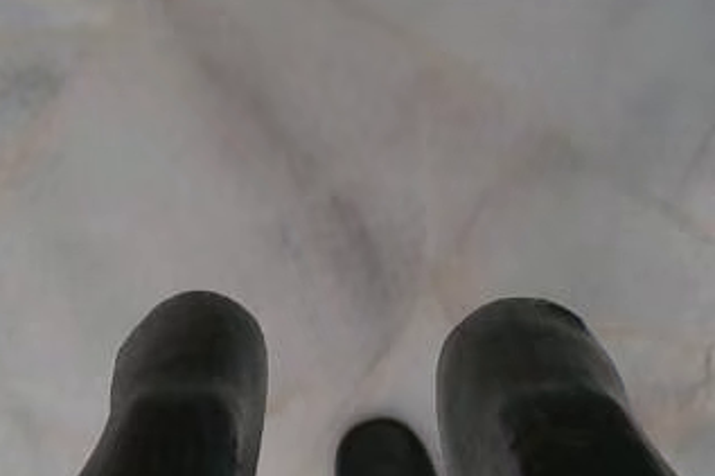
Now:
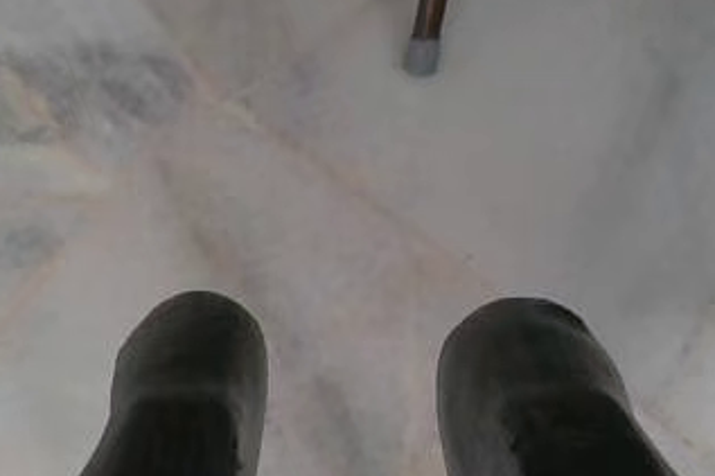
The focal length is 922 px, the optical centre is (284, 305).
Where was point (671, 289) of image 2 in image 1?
[686, 87]
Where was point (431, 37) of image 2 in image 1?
out of view
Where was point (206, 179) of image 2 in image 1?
[209, 4]
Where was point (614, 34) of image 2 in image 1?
out of view
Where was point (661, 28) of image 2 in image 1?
out of view
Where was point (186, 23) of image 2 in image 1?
out of view
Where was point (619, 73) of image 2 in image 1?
out of view
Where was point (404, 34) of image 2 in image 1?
out of view
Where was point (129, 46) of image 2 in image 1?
out of view
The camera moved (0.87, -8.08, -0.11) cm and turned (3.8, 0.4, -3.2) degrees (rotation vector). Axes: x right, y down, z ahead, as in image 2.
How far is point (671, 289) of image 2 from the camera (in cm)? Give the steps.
In image 1: (686, 87)
Lens distortion: small
With the camera's turn undone = (686, 87) rotated by (-3.8, -0.4, 3.2) degrees = (683, 173)
Disparity in y = 173 - 289 = -116 px
Pixels from centre = 173 - 305 = -132 px
Depth = (focal length · move down - pixels from centre · move ahead) / disparity = (922 · (-8.08) - (-132) · (-0.11)) / (-116) = (-7449.76 - 14.52) / (-116) = -7464.28 / (-116) = 64.3 cm
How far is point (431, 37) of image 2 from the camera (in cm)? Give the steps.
In image 1: out of view, so can't triangulate
Depth ≈ 63.5 cm
